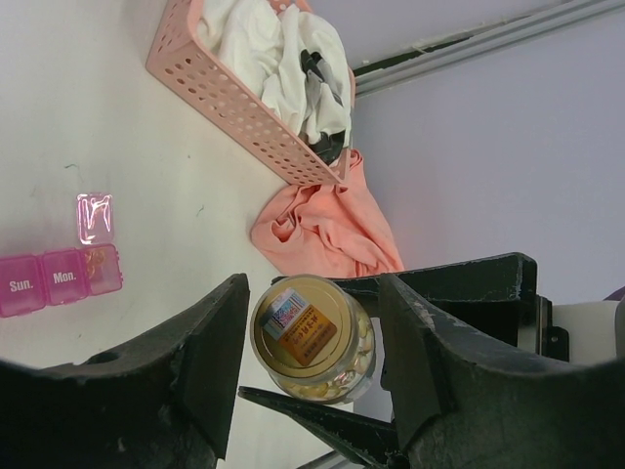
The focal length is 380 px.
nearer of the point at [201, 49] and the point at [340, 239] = the point at [201, 49]
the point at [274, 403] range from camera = 17.5 centimeters
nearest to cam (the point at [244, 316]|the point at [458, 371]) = the point at [458, 371]
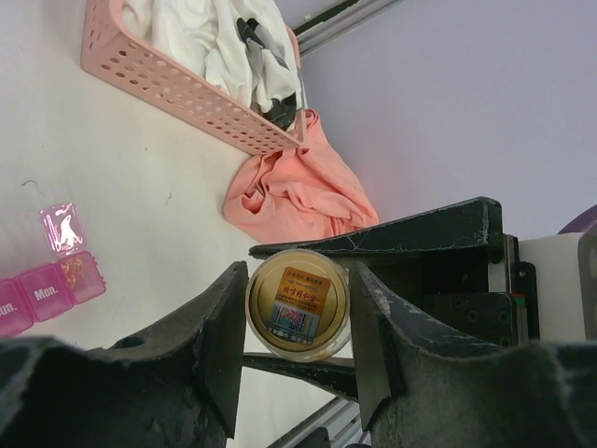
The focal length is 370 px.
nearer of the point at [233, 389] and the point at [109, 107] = the point at [233, 389]
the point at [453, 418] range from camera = 5.4 centimeters
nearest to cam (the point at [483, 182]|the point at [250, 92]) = the point at [250, 92]
